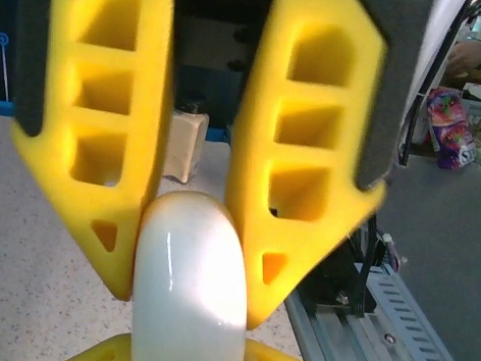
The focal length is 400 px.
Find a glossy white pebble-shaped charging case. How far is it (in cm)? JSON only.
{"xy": [189, 269], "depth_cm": 6.2}
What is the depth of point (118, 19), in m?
0.07
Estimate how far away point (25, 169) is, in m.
0.47
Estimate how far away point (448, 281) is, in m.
0.43
